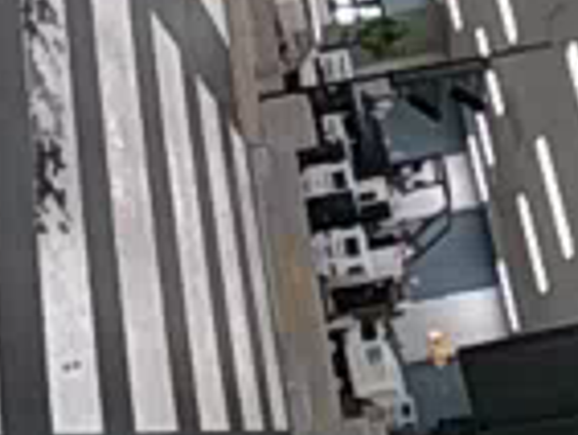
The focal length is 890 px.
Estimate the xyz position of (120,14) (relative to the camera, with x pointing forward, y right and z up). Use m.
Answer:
(4.220, -0.812, 0.982)

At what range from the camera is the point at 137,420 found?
3.39 m

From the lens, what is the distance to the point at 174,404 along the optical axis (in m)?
3.87

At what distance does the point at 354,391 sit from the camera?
30.837 ft

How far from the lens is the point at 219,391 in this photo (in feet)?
15.55

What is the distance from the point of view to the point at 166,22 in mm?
5128

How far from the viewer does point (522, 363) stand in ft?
5.48

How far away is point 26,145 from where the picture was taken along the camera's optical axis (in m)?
2.82

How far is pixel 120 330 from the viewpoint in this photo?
3.40 m

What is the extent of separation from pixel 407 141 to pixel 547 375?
8451mm

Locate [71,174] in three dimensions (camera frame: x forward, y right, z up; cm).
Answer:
(316.5, -78.0, 15.7)

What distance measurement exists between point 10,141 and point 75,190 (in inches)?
19.23

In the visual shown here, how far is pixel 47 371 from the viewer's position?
2.67 metres

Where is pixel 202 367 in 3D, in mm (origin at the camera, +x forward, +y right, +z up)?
(4503, -435, -744)
